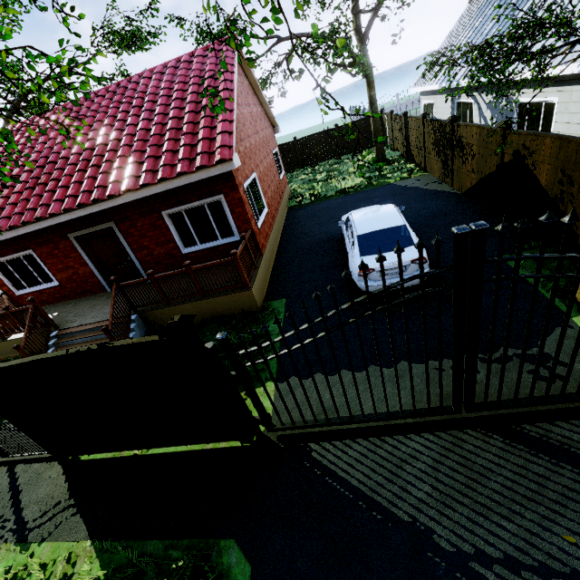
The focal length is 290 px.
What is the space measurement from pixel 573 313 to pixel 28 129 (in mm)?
9211

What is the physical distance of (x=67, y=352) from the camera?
3990mm

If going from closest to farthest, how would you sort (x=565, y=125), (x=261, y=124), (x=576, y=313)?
(x=576, y=313) < (x=565, y=125) < (x=261, y=124)

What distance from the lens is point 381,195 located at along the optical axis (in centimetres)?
1315

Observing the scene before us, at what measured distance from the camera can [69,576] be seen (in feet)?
13.0

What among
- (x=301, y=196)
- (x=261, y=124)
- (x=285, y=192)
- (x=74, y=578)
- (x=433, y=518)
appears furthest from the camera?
(x=301, y=196)

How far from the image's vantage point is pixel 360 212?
7.98 meters

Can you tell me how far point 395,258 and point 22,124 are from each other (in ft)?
52.0

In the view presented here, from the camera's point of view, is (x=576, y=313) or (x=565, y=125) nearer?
(x=576, y=313)

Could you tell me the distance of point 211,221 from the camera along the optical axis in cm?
873

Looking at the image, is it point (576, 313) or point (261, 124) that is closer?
point (576, 313)

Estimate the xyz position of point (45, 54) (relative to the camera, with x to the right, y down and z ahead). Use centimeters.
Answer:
(-344, -331, 408)

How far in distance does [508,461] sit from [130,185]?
947 centimetres

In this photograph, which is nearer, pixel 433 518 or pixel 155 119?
pixel 433 518

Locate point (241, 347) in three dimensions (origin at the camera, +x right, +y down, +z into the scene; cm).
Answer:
(-115, 137, 690)

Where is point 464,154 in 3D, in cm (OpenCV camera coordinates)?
(601, -466, 998)

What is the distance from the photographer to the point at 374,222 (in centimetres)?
719

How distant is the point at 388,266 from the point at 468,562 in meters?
4.68

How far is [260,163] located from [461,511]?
37.5ft

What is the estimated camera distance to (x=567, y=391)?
4141 millimetres

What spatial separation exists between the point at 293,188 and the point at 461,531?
18484 millimetres

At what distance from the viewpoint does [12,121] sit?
428 centimetres

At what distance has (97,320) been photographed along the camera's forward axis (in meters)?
8.59
